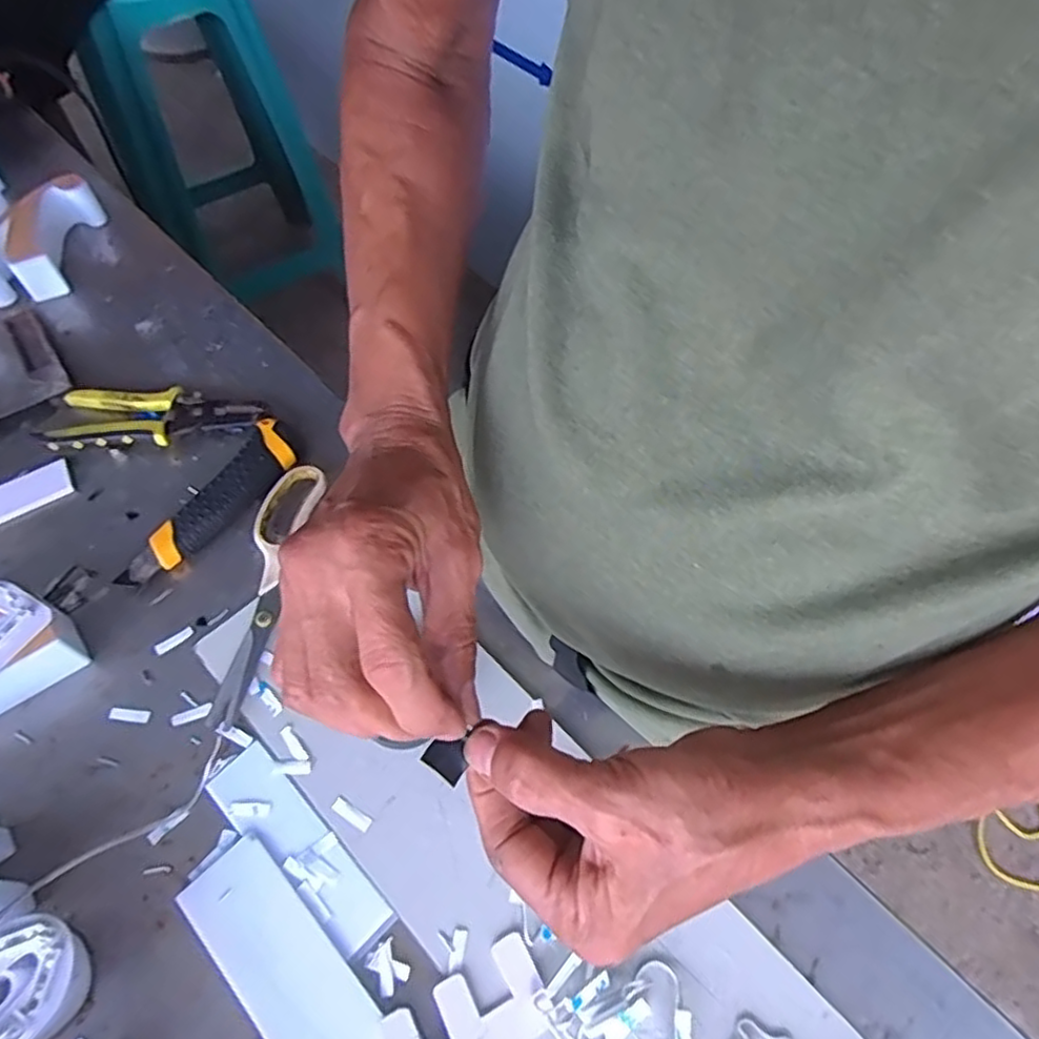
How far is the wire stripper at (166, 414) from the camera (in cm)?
55.4
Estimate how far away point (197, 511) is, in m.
0.504
